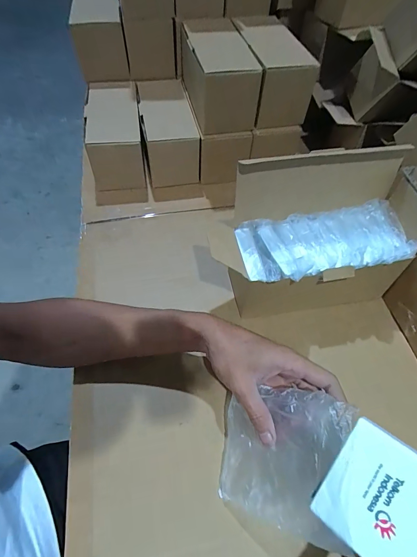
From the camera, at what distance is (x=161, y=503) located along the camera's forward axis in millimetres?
312

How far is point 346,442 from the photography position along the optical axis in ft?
0.810

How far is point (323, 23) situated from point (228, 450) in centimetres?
73.5

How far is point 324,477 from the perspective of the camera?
0.814ft

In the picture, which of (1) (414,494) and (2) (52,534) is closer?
(1) (414,494)

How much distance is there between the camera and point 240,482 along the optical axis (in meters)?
0.306

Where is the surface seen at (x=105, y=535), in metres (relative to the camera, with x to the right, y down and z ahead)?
(-0.099, 0.246, 0.293)

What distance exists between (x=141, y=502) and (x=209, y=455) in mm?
80

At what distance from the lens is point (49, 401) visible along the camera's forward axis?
1105 mm

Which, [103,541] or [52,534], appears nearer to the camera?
[103,541]

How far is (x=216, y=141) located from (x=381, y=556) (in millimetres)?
549

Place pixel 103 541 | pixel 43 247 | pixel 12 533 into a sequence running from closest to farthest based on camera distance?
1. pixel 103 541
2. pixel 12 533
3. pixel 43 247

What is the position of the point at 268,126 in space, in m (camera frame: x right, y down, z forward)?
(0.110, -0.278, 0.562)

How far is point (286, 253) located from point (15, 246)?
147.6 cm

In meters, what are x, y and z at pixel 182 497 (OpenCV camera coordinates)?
(-0.027, 0.226, 0.316)

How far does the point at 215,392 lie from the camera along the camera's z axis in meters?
0.372

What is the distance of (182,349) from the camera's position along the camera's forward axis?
35.3cm

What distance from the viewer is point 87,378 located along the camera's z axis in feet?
1.232

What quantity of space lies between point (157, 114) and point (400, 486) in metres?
0.685

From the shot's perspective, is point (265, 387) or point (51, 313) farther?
point (51, 313)

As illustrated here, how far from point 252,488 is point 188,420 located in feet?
0.314

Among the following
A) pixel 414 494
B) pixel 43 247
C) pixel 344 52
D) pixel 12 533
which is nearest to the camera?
pixel 414 494

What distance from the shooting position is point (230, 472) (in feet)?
1.031
